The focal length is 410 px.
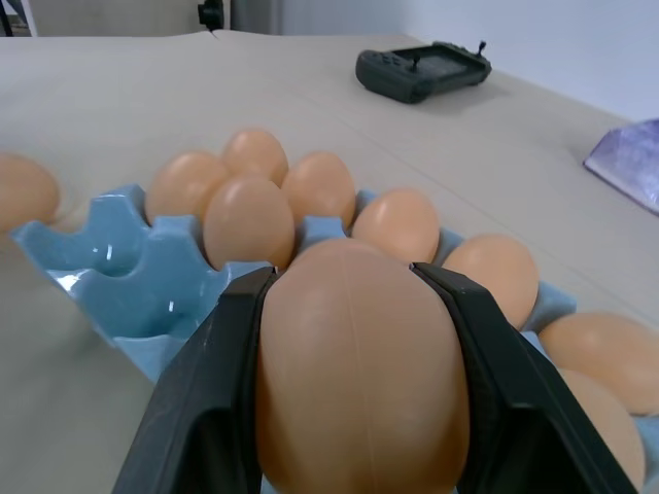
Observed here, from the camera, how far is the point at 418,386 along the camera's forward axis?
61mm

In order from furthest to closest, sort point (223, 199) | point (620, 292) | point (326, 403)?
point (620, 292), point (223, 199), point (326, 403)

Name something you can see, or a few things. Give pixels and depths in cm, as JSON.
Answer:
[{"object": "egg", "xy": [355, 371], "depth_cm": 6.1}]

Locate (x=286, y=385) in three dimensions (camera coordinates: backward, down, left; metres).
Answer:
(-0.062, 0.021, 0.005)

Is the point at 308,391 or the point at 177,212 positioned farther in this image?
the point at 177,212

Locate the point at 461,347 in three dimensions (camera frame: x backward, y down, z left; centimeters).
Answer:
(-6.8, 1.7, -2.3)

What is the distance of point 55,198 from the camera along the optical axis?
0.224 meters

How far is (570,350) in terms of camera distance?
161 millimetres

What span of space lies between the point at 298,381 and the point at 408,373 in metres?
0.017

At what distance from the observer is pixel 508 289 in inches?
7.02

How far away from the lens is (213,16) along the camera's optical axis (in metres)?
0.946

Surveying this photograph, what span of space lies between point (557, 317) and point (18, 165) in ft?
0.918

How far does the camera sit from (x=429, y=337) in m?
0.066

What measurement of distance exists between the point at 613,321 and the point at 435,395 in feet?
0.477

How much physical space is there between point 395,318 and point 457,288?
19 millimetres

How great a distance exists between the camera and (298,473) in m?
0.060

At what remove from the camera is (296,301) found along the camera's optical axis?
0.229 feet
